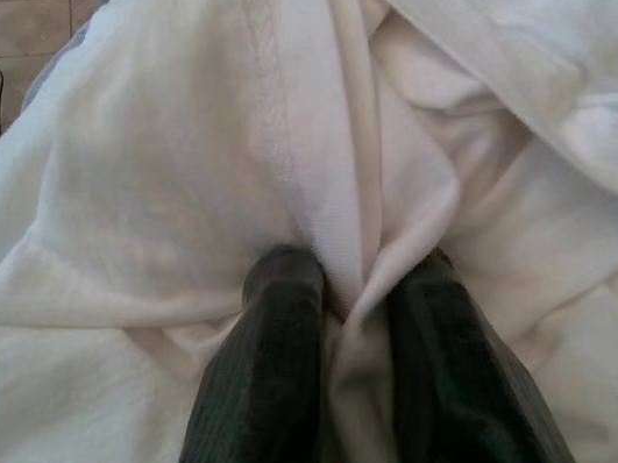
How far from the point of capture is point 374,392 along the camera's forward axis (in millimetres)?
75

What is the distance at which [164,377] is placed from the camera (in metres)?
0.086

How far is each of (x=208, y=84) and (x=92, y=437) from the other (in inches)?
2.62

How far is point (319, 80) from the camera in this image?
82 millimetres

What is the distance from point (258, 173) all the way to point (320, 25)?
0.028 metres

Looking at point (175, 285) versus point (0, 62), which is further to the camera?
point (0, 62)

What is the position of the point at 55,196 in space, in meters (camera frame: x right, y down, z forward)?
(-0.050, -0.007, 0.093)

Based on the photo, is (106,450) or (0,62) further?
(0,62)

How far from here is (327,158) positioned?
8.2 centimetres

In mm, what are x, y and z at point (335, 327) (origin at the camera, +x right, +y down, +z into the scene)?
(4, 16, 78)

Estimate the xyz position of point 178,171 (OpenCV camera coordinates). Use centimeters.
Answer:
(-2.4, -1.1, 8.8)

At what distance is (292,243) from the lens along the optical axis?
0.086 m

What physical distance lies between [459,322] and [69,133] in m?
0.079

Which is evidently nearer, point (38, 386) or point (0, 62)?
point (38, 386)

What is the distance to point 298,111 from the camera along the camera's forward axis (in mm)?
83

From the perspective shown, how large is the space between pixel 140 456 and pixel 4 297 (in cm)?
4.4

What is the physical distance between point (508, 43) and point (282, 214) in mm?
55

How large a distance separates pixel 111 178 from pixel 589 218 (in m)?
0.092

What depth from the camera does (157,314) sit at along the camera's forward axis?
9.1 cm

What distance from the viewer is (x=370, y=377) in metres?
0.075

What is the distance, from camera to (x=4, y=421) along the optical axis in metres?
0.091
